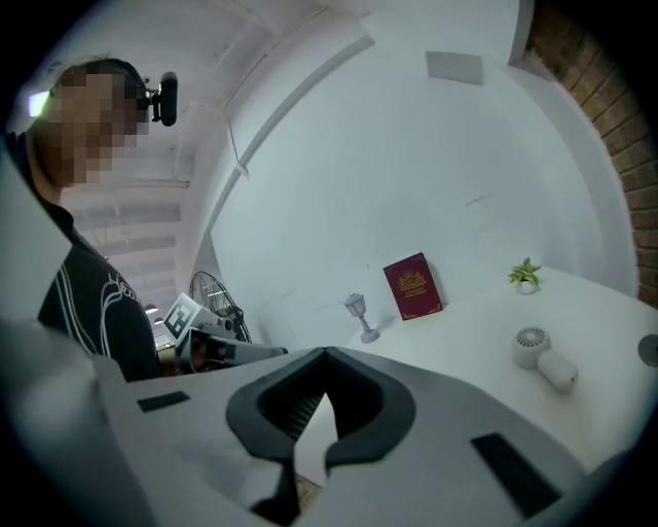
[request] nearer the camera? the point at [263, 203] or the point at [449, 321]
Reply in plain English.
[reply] The point at [449, 321], by the look of it.
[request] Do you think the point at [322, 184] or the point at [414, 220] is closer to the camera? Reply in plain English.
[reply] It's the point at [414, 220].
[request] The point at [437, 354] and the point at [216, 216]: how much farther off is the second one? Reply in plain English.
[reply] Close to 108.7 cm.
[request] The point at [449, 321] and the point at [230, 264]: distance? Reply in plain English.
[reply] I get 160.4 cm.
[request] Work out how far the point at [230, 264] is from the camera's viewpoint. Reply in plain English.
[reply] 131.9 cm or so.
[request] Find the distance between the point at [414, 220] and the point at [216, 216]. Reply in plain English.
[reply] It comes to 177.2 cm.
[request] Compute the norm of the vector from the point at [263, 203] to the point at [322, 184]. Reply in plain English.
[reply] My estimate is 46.7 cm.
